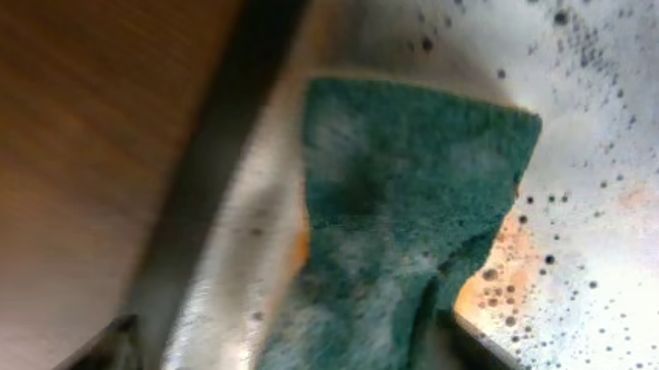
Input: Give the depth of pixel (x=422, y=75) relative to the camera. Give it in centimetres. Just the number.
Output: 14.8
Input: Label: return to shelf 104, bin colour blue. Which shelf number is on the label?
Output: The label says shelf 104.
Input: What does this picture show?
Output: A blurry close-up of a dark green, pad-like item on a pale surface, with a dark strip and a brown area to the left.
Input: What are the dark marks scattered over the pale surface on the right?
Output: Dots
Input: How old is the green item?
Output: Can't tell from the photo.
